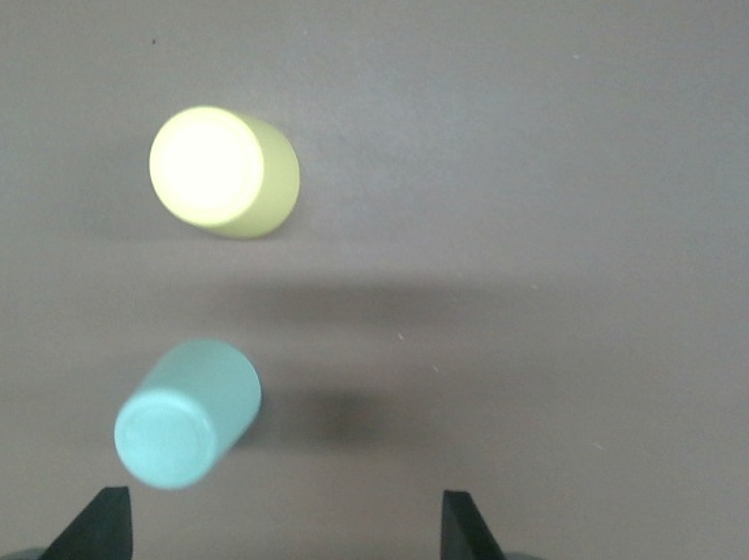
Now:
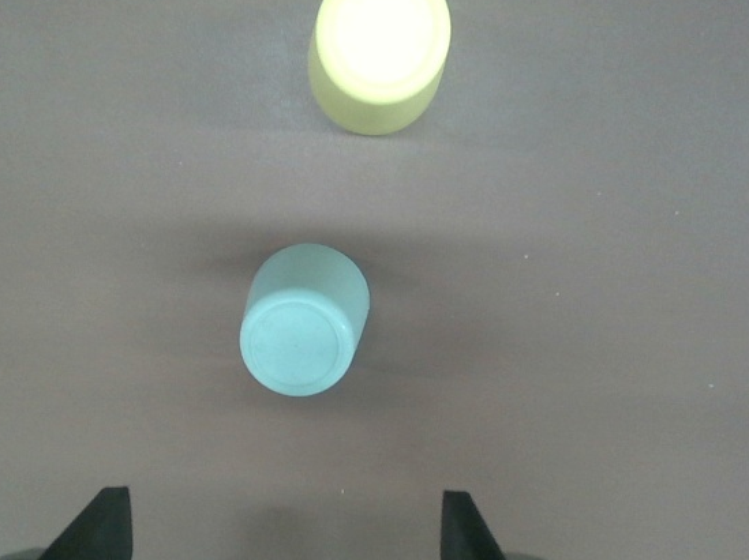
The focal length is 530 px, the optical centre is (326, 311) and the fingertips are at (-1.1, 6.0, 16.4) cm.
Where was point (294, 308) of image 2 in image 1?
[156, 408]
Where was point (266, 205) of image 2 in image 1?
[160, 306]
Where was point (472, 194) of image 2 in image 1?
[343, 283]
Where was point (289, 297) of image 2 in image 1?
[152, 398]
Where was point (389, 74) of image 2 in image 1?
[215, 201]
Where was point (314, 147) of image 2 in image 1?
[197, 253]
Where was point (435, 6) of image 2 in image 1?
[245, 142]
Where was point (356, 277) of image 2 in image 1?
[239, 368]
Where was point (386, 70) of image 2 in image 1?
[212, 198]
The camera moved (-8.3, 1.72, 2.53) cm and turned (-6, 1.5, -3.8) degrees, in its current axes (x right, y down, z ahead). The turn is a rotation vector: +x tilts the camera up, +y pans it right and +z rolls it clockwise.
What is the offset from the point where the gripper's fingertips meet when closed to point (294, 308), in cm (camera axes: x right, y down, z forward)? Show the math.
Same point in image 1: (156, 408)
Lens distortion: small
Without the rotation = (156, 408) rotated by (6, -1.5, 3.8) degrees = (139, 340)
Disparity in x = 139 - 294 = -155 px
Pixels from centre = 139 - 326 = -187 px
Depth = (focal length * move right - pixels from centre * move ahead) / disparity = (530 * (-8.3) - (-187) * 2.53) / (-155) = (-4399 - (-473.11)) / (-155) = -3925.89 / (-155) = 25.3 cm
Right of the camera = (x - centre x) * depth / focal length = (294 - 326) * 25.3 / 530 = -1.5 cm
Down from the camera = (y - centre y) * depth / focal length = (308 - 311) * 25.3 / 530 = -0.1 cm
Offset = (right, down, depth) - fingertips = (-1.5, -0.1, 25.3) - (-1.1, 6.0, 16.4) = (-0.4, -6.1, 8.9) cm
If I closed now, would that point be between the fingertips? no
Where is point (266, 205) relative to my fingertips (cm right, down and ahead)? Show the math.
Same point in image 1: (160, 306)
Lens distortion: small
Without the rotation = (160, 306) rotated by (6, -1.5, 3.8) degrees = (146, 238)
Disparity in x = 146 - 266 = -120 px
Pixels from centre = 146 - 326 = -180 px
Depth = (focal length * move right - pixels from centre * move ahead) / disparity = (530 * (-8.3) - (-180) * 2.53) / (-120) = (-4399 - (-455.4)) / (-120) = -3943.6 / (-120) = 32.9 cm
Right of the camera = (x - centre x) * depth / focal length = (266 - 326) * 32.9 / 530 = -3.7 cm
Down from the camera = (y - centre y) * depth / focal length = (205 - 311) * 32.9 / 530 = -6.6 cm
Offset = (right, down, depth) - fingertips = (-3.7, -6.6, 32.9) - (-1.1, 6.0, 16.4) = (-2.6, -12.6, 16.5) cm
If I closed now, would that point be between the fingertips? no
